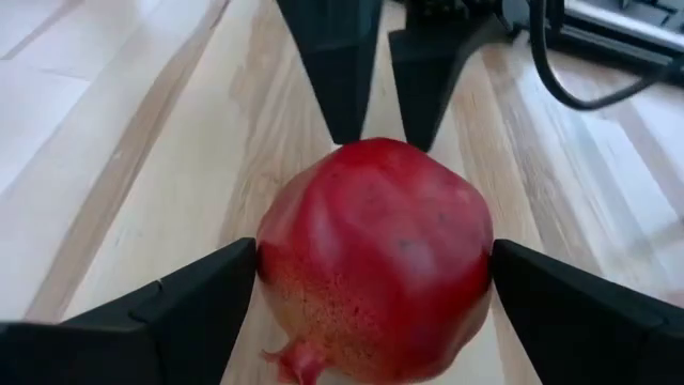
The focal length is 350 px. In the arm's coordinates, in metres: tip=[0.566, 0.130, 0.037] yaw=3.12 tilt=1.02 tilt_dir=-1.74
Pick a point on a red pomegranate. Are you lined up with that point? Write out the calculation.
Red pomegranate: pixel (376, 240)
Where the gripper would land, going straight down: (376, 253)
Offset right in the image ≈ -0.007 m
Offset up in the image ≈ -0.008 m, after correcting for the viewing angle (in raw pixels, the point is above the landing spot)
Image right, in the arm's axes = (cos(yaw), sin(yaw)) = (cos(3.12), sin(3.12)) = (-1.000, 0.022)
Image up, in the arm's axes = (-sin(yaw), cos(yaw)) = (-0.022, -1.000)
Move = offset right × image right + offset up × image up = -0.007 × (-1.000, 0.022) + (-0.008) × (-0.022, -1.000) = (0.007, 0.008) m
Goal = tip + move = (0.566, 0.130) + (0.007, 0.008) = (0.573, 0.138) m
Distance to move = √(0.007² + 0.008²) = 0.011 m
Lined up (within 0.02 m)? 0.011 < 0.02, so yes
